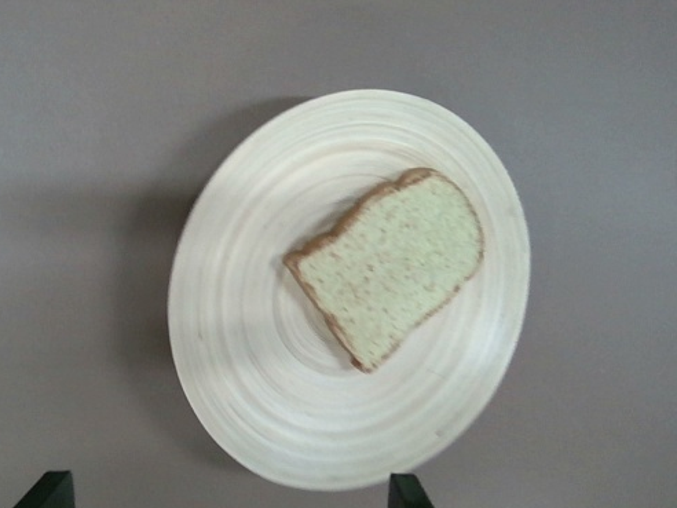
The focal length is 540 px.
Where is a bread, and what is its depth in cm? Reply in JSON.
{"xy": [387, 269], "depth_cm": 41.1}
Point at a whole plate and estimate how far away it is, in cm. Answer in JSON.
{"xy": [234, 299], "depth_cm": 38.5}
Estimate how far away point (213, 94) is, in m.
0.37
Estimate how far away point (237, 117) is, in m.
0.38
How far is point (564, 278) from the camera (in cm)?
53.0
